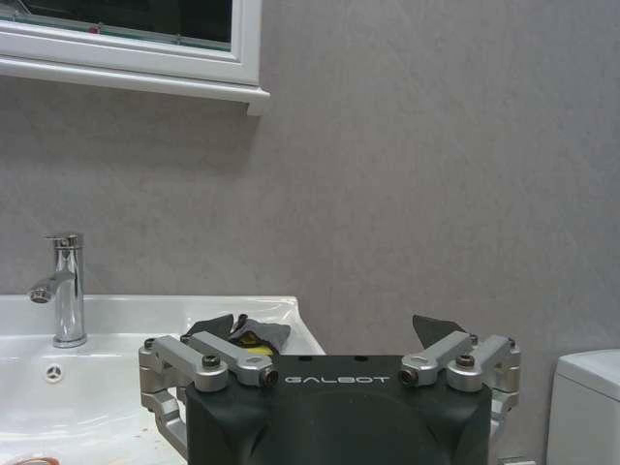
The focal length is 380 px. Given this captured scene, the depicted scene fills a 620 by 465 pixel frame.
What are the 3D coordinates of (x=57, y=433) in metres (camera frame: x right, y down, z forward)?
(-0.364, 0.292, 0.552)

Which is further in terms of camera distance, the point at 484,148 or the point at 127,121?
the point at 484,148

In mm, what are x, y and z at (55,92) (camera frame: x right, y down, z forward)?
(-441, -256, 662)

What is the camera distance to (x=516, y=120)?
86.3 centimetres

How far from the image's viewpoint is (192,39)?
2.072 ft

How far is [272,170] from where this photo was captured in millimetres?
757

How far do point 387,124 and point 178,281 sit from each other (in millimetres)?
537

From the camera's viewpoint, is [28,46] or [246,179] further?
[246,179]

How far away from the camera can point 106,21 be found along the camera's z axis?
23.90 inches

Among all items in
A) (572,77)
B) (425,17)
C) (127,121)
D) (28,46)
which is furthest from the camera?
(572,77)

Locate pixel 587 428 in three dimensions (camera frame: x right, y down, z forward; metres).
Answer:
(0.635, 0.431, 0.835)

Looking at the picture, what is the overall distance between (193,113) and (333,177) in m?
0.303

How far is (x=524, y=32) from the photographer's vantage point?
853 mm

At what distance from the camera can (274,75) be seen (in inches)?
29.29

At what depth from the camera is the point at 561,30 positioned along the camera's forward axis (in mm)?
872

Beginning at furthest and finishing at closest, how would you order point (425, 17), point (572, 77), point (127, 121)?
1. point (572, 77)
2. point (425, 17)
3. point (127, 121)

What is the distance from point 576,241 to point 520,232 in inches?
6.42

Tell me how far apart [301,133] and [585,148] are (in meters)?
0.704

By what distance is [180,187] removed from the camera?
0.720 m

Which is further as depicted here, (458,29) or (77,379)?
(458,29)

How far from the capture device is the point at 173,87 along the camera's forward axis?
0.601 meters

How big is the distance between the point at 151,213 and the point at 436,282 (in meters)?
0.622

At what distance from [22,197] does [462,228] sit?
0.881m
